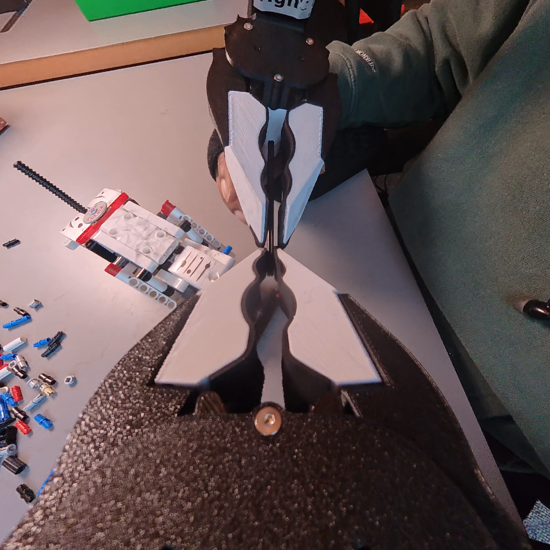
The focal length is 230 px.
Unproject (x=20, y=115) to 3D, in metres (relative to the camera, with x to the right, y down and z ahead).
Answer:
(-0.458, -0.288, 0.415)

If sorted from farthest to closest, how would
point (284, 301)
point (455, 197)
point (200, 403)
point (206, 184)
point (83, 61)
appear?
point (83, 61)
point (206, 184)
point (455, 197)
point (284, 301)
point (200, 403)

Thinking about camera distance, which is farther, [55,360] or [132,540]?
[55,360]

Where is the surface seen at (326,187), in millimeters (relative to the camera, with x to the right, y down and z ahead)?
(62, -105, 278)

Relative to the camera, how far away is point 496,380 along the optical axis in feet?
0.547

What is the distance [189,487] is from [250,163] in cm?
14.7

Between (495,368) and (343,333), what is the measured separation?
167 mm

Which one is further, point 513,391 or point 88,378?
point 88,378

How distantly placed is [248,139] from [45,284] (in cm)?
28.8

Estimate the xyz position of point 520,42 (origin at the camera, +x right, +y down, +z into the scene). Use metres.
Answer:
(0.167, -0.158, 0.157)

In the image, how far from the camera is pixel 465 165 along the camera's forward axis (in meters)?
0.181

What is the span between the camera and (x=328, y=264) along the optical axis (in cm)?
24.4

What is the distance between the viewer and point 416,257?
0.725 ft

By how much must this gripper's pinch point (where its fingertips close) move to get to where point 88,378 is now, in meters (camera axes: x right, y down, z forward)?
(-0.174, 0.111, 0.063)

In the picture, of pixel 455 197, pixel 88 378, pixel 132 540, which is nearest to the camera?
pixel 132 540

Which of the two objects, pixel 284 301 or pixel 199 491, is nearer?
pixel 199 491

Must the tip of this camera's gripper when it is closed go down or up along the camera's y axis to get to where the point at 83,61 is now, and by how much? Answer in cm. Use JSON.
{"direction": "up", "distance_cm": 39.1}

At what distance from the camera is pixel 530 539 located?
14.7cm

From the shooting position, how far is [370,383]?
0.211 ft

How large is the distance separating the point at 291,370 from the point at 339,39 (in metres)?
1.184

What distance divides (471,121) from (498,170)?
5.0cm

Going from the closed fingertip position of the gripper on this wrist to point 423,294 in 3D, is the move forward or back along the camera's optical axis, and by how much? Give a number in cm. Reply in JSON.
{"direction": "forward", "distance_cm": 7.6}

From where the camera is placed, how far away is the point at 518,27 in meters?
0.161

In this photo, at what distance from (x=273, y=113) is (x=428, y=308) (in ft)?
0.722

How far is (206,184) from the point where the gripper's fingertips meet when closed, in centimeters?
20.9

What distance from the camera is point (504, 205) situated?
15.7cm

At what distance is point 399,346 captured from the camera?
75 millimetres
